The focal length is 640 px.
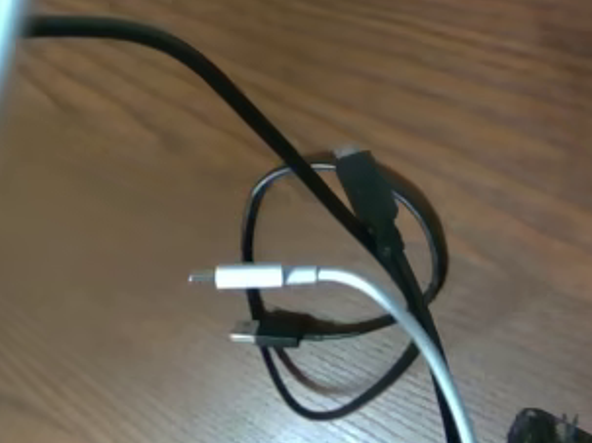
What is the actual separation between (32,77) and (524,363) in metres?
0.326

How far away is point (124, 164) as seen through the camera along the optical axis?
0.360 metres

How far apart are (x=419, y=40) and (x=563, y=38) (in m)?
0.056

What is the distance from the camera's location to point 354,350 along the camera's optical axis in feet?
0.988

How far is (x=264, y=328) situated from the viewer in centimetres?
31.9

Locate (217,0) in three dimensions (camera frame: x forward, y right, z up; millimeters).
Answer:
(344, -43, 118)

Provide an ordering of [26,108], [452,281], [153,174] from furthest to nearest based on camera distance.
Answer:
[26,108] > [153,174] > [452,281]

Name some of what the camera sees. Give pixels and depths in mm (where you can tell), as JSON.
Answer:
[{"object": "hanging white cable", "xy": [464, 430]}, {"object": "white plug", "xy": [249, 274], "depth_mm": 324}, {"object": "black cord", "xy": [137, 34]}]

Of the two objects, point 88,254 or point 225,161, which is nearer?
point 225,161

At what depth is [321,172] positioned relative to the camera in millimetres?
314

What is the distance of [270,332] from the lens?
1.043 ft

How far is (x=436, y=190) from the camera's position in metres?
0.293

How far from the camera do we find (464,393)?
282 mm

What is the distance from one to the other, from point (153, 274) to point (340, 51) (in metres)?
0.151

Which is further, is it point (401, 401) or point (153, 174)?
point (153, 174)

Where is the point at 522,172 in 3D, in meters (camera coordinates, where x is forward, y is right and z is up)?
(0.281, 0.089, 0.019)

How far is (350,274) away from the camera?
30.5 centimetres

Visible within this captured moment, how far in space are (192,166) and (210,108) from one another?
0.106 ft
